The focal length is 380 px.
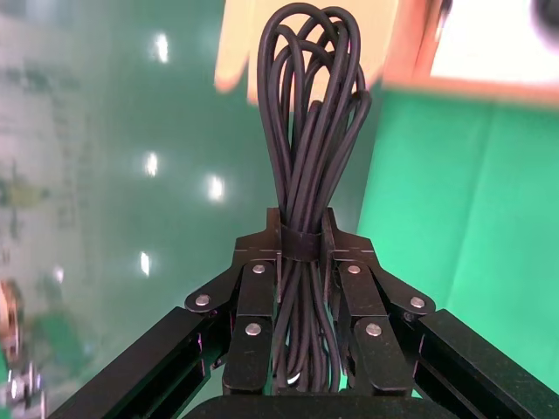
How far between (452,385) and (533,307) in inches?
11.27

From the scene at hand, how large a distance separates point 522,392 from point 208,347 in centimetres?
7.5

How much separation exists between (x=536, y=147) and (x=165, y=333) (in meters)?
0.329

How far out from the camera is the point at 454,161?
13.77 inches

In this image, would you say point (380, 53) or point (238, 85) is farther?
point (238, 85)

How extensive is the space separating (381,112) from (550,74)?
0.144 metres

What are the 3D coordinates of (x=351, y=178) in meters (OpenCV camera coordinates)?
(0.079, -0.034, 0.420)

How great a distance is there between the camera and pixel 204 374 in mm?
103

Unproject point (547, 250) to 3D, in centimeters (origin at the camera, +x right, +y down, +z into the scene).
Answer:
(21.9, 3.3, 30.8)

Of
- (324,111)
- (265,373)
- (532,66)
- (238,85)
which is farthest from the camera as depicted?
(238,85)

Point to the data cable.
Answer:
[313, 167]

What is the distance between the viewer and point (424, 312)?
0.343 feet

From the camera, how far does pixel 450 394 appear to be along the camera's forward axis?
94 millimetres

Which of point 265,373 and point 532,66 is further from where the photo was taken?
point 532,66

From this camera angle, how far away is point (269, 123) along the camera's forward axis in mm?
151

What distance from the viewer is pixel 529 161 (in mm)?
311

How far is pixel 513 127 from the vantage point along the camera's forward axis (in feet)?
1.039

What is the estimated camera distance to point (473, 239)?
13.57 inches
